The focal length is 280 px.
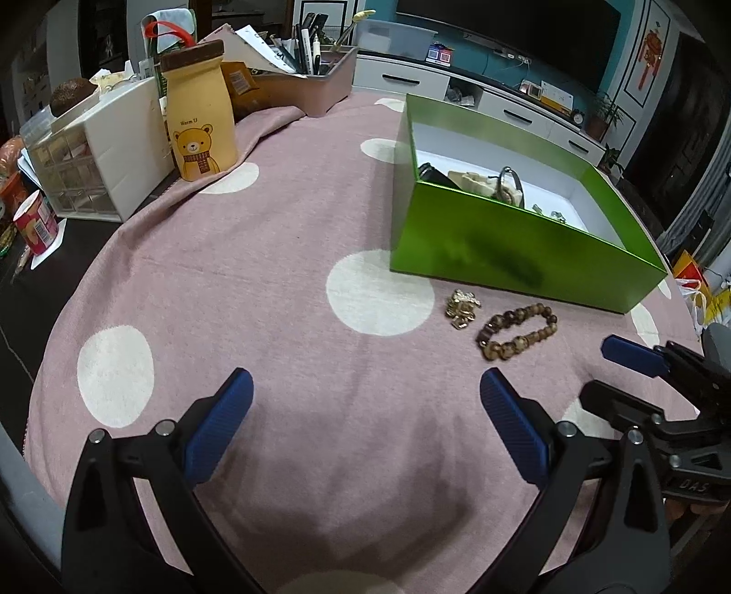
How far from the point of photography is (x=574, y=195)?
1.014ft

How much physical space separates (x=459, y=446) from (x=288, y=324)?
12.0 centimetres

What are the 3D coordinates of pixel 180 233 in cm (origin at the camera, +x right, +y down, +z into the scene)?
(-14.9, -4.5, 18.8)

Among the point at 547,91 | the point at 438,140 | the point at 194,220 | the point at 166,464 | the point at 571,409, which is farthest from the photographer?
the point at 547,91

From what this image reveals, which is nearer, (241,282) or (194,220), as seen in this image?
(241,282)

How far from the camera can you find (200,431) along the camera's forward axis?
0.212 ft

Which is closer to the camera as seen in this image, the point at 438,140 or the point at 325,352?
the point at 325,352

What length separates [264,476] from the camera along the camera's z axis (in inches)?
4.26

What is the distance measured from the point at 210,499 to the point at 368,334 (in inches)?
5.14

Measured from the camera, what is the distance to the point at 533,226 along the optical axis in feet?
0.48

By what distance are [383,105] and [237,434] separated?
50.4 centimetres

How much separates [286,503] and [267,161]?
0.29 meters

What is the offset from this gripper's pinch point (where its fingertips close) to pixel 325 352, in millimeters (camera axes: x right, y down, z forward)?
(-22, 0, 23)

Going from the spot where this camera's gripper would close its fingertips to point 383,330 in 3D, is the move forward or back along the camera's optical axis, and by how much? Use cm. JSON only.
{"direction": "forward", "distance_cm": 3.6}

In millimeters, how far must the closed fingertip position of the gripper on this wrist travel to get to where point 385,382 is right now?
26

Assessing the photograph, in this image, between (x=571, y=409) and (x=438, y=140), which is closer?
(x=571, y=409)

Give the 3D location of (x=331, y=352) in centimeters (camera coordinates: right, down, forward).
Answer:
(-1.9, 3.5, 15.4)

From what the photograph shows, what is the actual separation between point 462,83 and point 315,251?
1937 millimetres

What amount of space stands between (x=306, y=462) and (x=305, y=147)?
30.0 centimetres

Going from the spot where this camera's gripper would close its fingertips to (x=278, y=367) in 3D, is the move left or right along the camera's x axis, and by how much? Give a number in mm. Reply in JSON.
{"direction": "left", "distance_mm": 47}

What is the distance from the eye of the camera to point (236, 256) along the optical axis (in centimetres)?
18.3

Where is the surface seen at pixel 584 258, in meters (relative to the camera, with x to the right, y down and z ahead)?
(0.158, -0.023, 0.157)

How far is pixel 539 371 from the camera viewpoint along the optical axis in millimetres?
162

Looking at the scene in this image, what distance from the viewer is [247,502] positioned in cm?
9.8

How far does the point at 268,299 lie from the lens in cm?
16.7

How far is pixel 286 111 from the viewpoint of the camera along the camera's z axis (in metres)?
0.31

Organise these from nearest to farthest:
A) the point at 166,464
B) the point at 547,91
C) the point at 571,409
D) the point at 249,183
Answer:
the point at 166,464 < the point at 571,409 < the point at 249,183 < the point at 547,91
